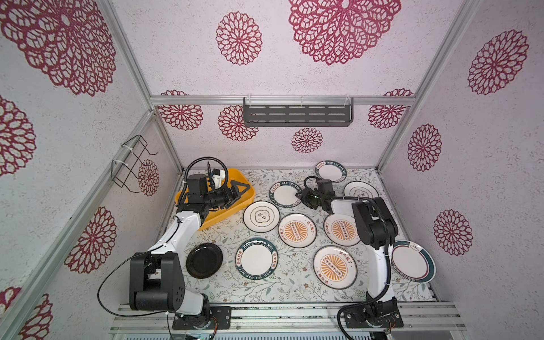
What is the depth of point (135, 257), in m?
0.433
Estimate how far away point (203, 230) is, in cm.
98.4
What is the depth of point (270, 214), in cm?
103.9
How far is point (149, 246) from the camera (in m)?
0.475
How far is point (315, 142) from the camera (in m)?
1.168
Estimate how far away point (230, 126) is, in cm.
108.0
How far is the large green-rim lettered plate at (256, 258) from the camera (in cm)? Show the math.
True size ≈ 18.0 cm
Opposite edges: (241, 243), (272, 273)
Size in the image = √((272 − 241)² + (273 − 243)²) = 43 px
Focal length ≈ 210 px
Distance = focal length × true size / size in the image = 210 × 18.0 / 43 = 87.9 cm
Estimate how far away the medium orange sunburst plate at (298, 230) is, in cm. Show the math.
True size ≈ 17.5 cm
Opposite edges: (284, 217), (311, 244)
Size in the image = √((311 − 284)² + (244 − 217)²) = 38 px
Distance = focal length × true size / size in the image = 210 × 17.5 / 38 = 96.7 cm
